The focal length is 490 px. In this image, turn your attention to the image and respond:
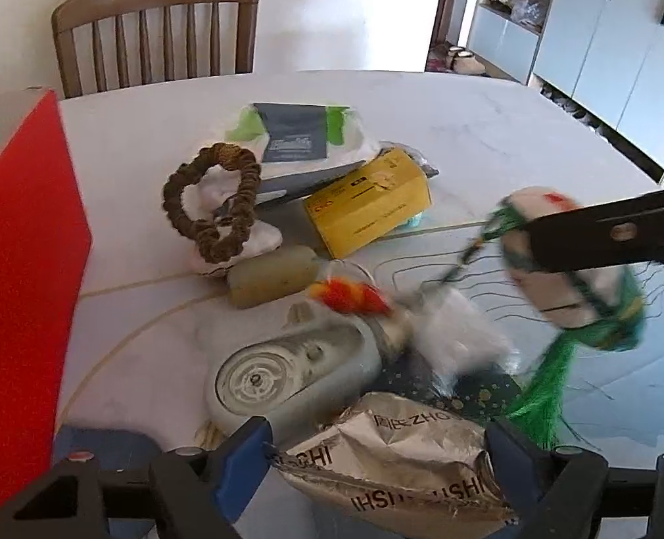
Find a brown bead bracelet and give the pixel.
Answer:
[213,198]

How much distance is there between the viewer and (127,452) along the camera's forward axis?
7.83 inches

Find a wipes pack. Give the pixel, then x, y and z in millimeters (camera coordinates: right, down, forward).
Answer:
(294,132), at (-24, -84, 296)

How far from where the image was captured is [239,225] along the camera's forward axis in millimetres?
237

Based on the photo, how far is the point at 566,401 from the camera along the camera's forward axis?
236 mm

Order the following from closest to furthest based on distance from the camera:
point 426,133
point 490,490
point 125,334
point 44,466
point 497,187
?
point 490,490
point 44,466
point 125,334
point 497,187
point 426,133

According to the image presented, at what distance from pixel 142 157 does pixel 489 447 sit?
347 mm

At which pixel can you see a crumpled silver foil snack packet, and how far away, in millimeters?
[403,461], 136 millimeters

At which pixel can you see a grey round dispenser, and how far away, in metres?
(291, 369), 0.204 metres

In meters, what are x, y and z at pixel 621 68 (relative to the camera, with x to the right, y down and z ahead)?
(1.292, -0.959, 1.840)

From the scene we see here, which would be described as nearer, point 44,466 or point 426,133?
point 44,466

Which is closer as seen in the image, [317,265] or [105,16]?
[317,265]

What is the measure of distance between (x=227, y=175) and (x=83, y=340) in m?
0.121

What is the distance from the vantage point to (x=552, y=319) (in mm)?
159

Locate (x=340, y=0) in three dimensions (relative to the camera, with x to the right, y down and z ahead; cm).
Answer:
(0.7, -68.6, 112.2)

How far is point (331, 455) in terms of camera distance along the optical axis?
143 mm

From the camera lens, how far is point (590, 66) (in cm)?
202.4

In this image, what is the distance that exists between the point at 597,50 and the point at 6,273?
248.8 centimetres

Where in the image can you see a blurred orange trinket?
(348, 298)

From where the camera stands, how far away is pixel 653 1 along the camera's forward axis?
5.116ft

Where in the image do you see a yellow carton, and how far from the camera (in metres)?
(367, 202), 0.282 metres

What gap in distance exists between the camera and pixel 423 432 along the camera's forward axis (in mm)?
143

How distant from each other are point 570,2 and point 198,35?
76.92 inches
